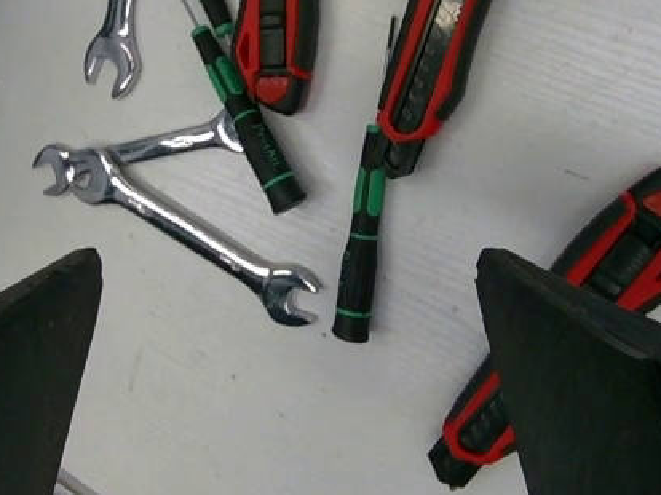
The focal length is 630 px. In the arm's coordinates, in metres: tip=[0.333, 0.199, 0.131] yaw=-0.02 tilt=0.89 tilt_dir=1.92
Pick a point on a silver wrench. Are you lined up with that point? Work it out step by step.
Silver wrench: at (106, 184)
Spot straight below the gripper: (420, 211)
Gap right in the image ~ -0.170 m
Gap up in the image ~ 0.011 m
Image right, in the arm's axes = (cos(yaw), sin(yaw)) = (cos(-0.02), sin(-0.02)) = (1.000, -0.020)
Image up, in the arm's axes = (-sin(yaw), cos(yaw)) = (0.020, 1.000)
Move = gap right * image right + gap up * image up = -0.170 * (1.000, -0.020) + 0.011 * (0.020, 1.000) = (-0.170, 0.014) m
Target = tip + move = (0.333, 0.199) + (-0.170, 0.014) = (0.163, 0.213) m
Distance to move = sqrt((-0.170)**2 + 0.014**2) = 0.171 m
Lined up (within 0.02 m)? 0.171 >= 0.02, so no
